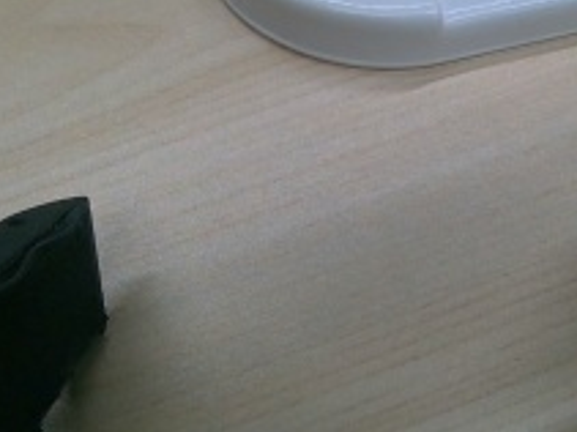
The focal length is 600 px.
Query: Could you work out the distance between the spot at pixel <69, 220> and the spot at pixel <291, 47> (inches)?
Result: Just about 2.4in.
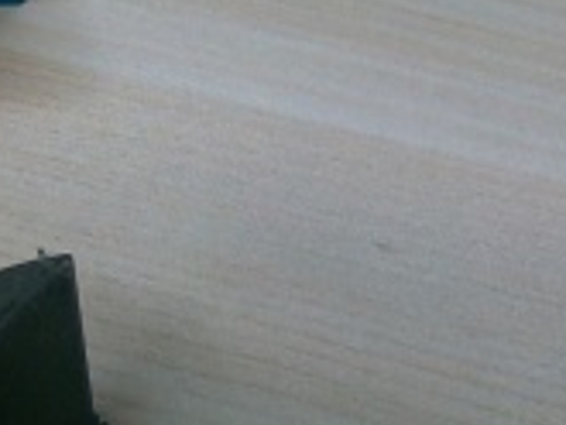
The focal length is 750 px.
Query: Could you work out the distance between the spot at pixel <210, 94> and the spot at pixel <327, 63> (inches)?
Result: Just about 0.8in.
